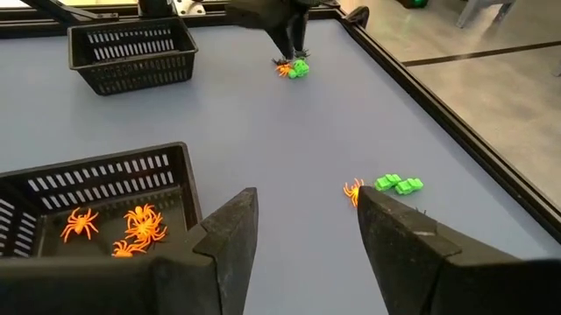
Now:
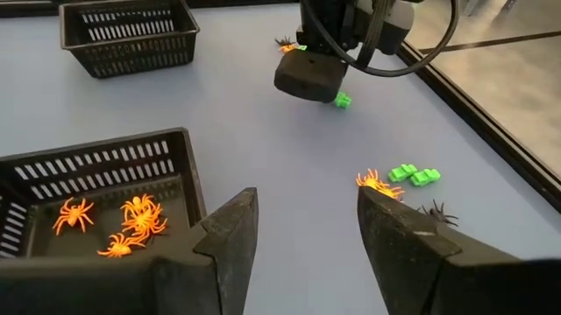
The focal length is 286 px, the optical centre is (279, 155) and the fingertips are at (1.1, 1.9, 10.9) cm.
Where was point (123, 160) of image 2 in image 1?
[126, 172]
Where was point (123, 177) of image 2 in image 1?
[126, 188]
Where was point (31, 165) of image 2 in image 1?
[42, 178]
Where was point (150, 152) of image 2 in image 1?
[151, 165]
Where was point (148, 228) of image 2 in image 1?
[149, 236]
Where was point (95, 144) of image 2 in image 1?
[101, 158]
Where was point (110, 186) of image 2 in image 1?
[114, 197]
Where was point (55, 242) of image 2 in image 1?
[63, 249]
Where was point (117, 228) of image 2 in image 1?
[121, 236]
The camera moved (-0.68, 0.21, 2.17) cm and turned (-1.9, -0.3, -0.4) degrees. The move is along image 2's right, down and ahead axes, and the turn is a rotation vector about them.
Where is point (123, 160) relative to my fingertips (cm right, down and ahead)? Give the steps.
Match in image 1: (126, 172)
Lens distortion: small
Corrected for the turn = (126, 172) rotated by (1.9, 0.3, 0.4) degrees = (128, 161)
Disparity in x = 128 − 123 = 5 px, too small to triangulate
Estimated depth ≈ 24.8 cm
Right of the camera ≈ -13.7 cm
Down from the camera ≈ 0.4 cm
Offset = (right, down, depth) − fingertips = (-13.7, 0.4, 24.8) − (1.1, 1.9, 10.9) = (-14.8, -1.5, 13.9) cm
Between the fingers? no
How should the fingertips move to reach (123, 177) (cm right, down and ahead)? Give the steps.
Match in image 1: (126, 188)
Lens distortion: small
Corrected for the turn = (126, 188) rotated by (1.9, 0.3, 0.4) degrees = (128, 177)
Disparity in x = 128 − 123 = 5 px, too small to triangulate
Estimated depth ≈ 26.0 cm
Right of the camera ≈ -14.4 cm
Down from the camera ≈ 2.0 cm
Offset = (right, down, depth) − fingertips = (-14.4, 2.0, 26.0) − (1.1, 1.9, 10.9) = (-15.5, 0.1, 15.1) cm
Between the fingers? no
